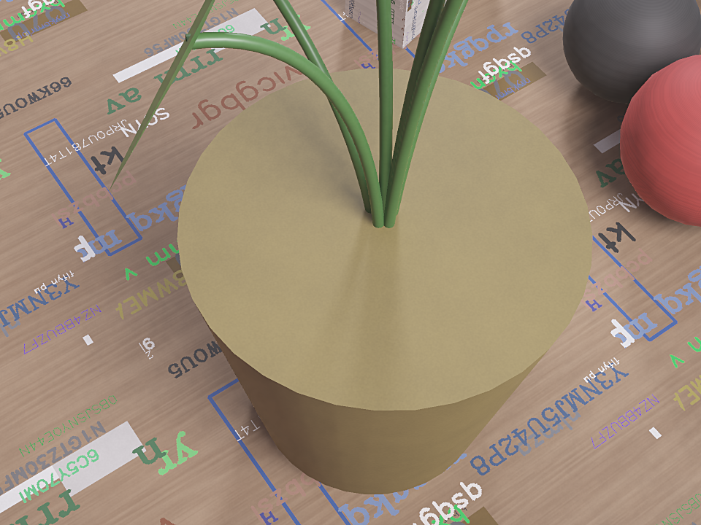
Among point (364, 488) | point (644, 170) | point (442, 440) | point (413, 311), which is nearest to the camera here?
point (413, 311)

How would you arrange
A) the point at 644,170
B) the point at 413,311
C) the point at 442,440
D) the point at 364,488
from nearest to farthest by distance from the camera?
the point at 413,311
the point at 442,440
the point at 364,488
the point at 644,170

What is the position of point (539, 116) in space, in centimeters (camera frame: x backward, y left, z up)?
(-55.0, -9.5, 7.4)

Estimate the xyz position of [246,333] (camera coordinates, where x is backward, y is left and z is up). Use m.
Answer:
(-0.338, 0.032, -0.022)

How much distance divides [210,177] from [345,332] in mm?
75

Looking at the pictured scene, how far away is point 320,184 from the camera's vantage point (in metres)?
0.370

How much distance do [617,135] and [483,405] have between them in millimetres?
243

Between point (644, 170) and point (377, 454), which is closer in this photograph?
point (377, 454)

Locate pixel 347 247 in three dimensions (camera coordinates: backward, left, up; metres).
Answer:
(-0.356, 0.001, 0.005)

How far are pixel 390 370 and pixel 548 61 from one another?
29.0 centimetres

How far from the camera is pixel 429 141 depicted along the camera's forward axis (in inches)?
15.01

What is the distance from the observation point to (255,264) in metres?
0.352

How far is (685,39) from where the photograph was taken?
50.9 cm

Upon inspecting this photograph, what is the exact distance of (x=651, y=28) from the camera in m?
0.503

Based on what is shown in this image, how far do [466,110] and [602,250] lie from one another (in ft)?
0.486

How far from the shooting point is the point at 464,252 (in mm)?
356

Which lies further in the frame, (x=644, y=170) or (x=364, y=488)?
(x=644, y=170)

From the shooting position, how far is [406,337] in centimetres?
33.9

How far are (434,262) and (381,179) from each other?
34 mm

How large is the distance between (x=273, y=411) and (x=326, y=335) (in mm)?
48

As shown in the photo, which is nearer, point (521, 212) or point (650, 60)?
point (521, 212)

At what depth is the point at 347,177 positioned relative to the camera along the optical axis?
0.372m

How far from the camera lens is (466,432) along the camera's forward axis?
1.250 ft
